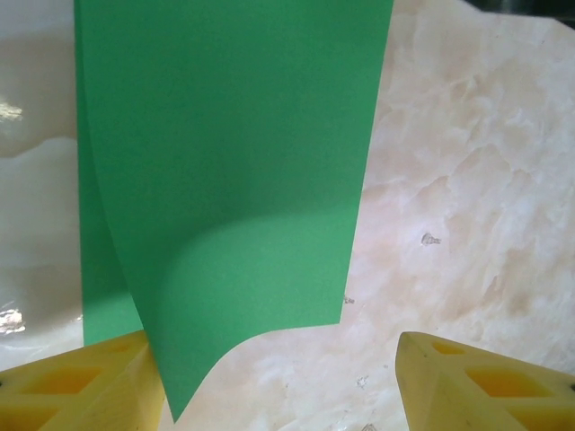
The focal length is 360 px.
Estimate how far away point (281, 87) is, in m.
0.112
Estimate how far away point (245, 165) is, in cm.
11.4
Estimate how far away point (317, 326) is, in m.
0.151
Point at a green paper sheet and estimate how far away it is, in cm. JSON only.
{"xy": [226, 109], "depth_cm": 10.6}
